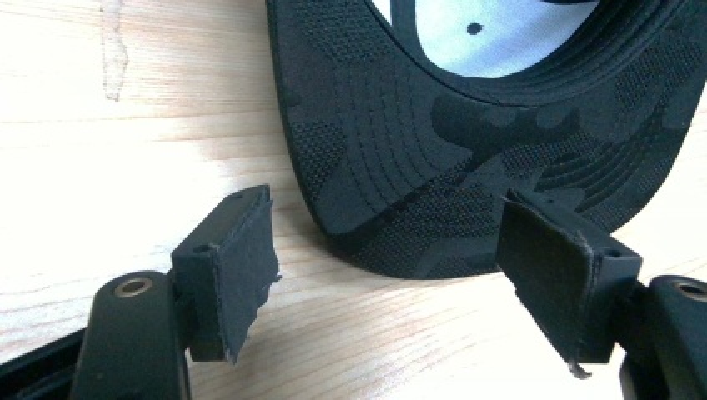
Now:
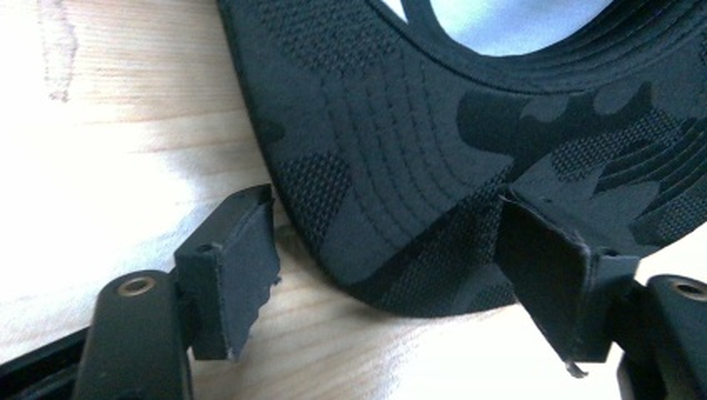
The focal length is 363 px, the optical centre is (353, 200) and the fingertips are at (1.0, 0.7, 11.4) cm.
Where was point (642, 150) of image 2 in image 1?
[572, 162]
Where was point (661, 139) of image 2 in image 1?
[586, 154]
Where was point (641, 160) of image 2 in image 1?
[570, 170]
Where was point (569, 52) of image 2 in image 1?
[521, 80]
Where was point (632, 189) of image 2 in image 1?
[564, 192]
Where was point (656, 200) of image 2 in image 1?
[583, 204]
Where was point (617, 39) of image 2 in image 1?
[557, 74]
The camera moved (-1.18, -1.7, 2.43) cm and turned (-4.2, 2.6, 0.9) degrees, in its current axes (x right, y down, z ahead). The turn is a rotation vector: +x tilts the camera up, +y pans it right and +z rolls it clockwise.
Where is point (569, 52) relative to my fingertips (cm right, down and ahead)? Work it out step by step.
Match in image 1: (521, 80)
Lens distortion: small
Without the rotation = (521, 80) rotated by (4.2, -2.6, -0.9) degrees = (504, 50)
Shift in x = 504 - 569 = -65 px
Pixels from centre = 504 - 353 = 151 px
Depth = (focal length · move right - pixels from centre · move ahead) / shift = (363 · (-1.18) - 151 · 2.43) / (-65) = (-428.34 - 366.93) / (-65) = -795.27 / (-65) = 12.2 cm
Right of the camera = (x - centre x) · depth / focal length = (569 - 353) · 12.2 / 363 = 7.3 cm
Down from the camera = (y - centre y) · depth / focal length = (52 - 200) · 12.2 / 363 = -5.0 cm
Offset = (right, down, depth) - fingertips = (7.3, -5.0, 12.2) - (1.0, 0.7, 11.4) = (6.3, -5.7, 0.8) cm
Between the fingers? no
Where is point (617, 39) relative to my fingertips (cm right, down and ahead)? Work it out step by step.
Match in image 1: (557, 74)
Lens distortion: small
Without the rotation = (557, 74) rotated by (4.2, -2.6, -0.9) degrees = (539, 44)
Shift in x = 539 - 617 = -78 px
Pixels from centre = 539 - 353 = 186 px
Depth = (focal length · move right - pixels from centre · move ahead) / shift = (363 · (-1.18) - 186 · 2.43) / (-78) = (-428.34 - 451.98) / (-78) = -880.32 / (-78) = 11.3 cm
Right of the camera = (x - centre x) · depth / focal length = (617 - 353) · 11.3 / 363 = 8.2 cm
Down from the camera = (y - centre y) · depth / focal length = (39 - 200) · 11.3 / 363 = -5.0 cm
Offset = (right, down, depth) - fingertips = (8.2, -5.0, 11.3) - (1.0, 0.7, 11.4) = (7.2, -5.7, -0.1) cm
Between the fingers? no
